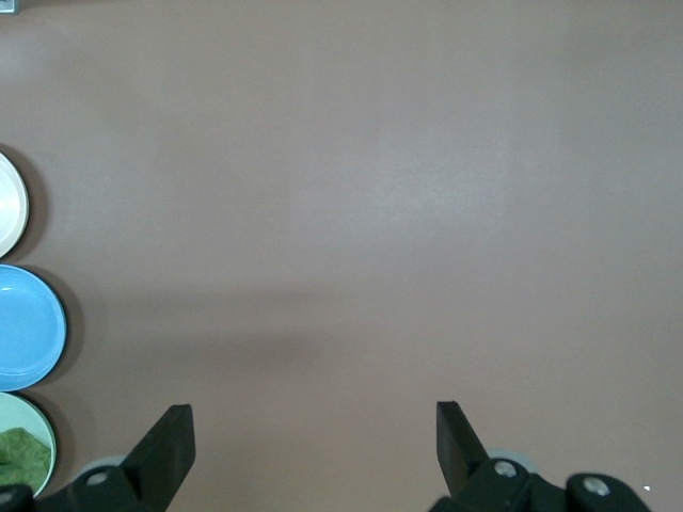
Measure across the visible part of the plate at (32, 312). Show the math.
True size ≈ 17.2 cm
Opposite edges: (33, 274), (33, 384)
Size in the image = 384 - 274 = 110 px
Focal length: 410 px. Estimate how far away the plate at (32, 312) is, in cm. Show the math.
Distance from the camera = focal length × true size / size in the image = 410 × 17.2 / 110 = 64.1 cm
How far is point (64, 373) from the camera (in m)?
0.66
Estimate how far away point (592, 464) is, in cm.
65.6
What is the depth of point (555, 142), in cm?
62.6
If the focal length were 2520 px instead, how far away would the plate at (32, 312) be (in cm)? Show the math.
Distance from the camera = focal length × true size / size in the image = 2520 × 17.2 / 110 = 394.0 cm
